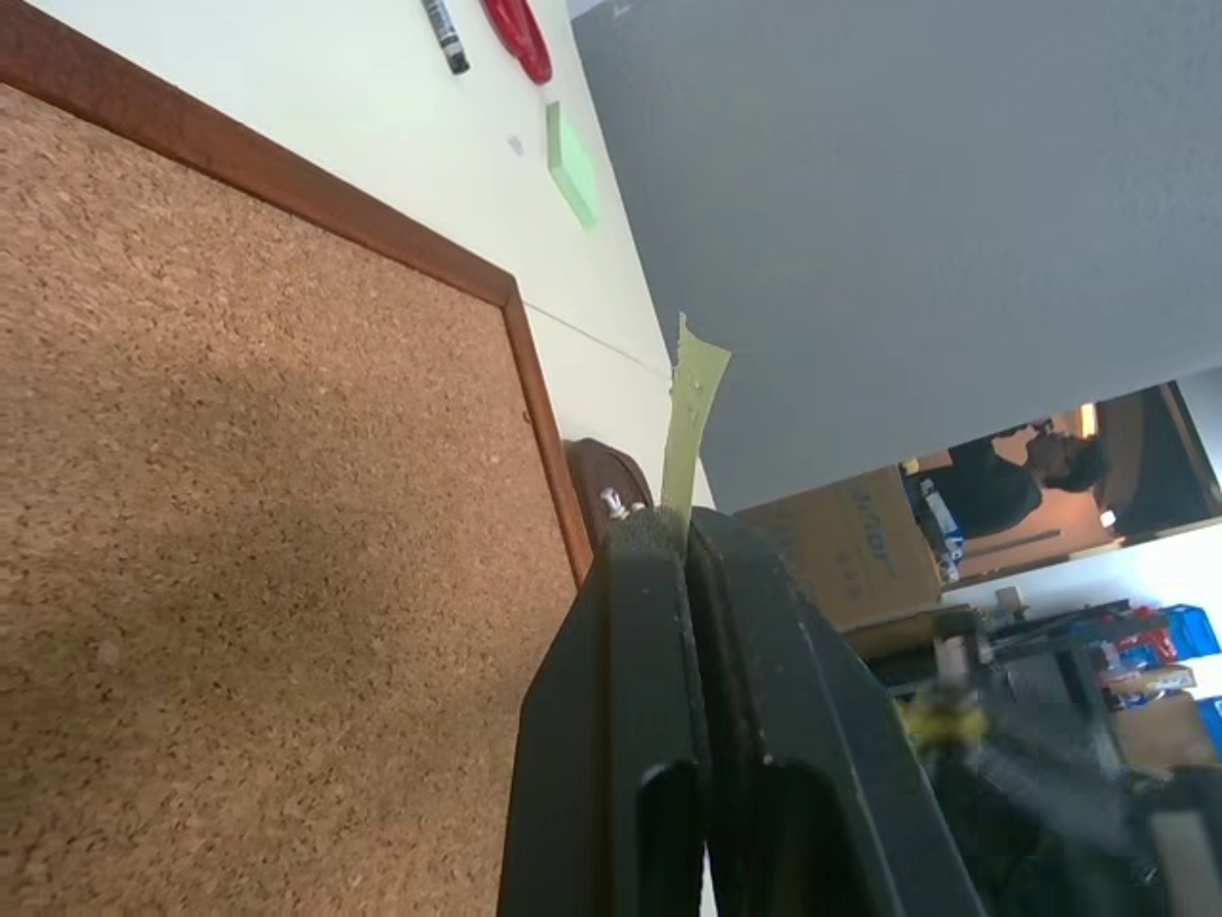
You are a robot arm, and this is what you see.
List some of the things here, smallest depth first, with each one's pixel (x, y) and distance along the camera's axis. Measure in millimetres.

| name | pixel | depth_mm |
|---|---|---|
| cork board | [287, 575] | 159 |
| brown leather case | [596, 467] | 362 |
| black marker | [453, 50] | 373 |
| green sticky note pad | [571, 169] | 500 |

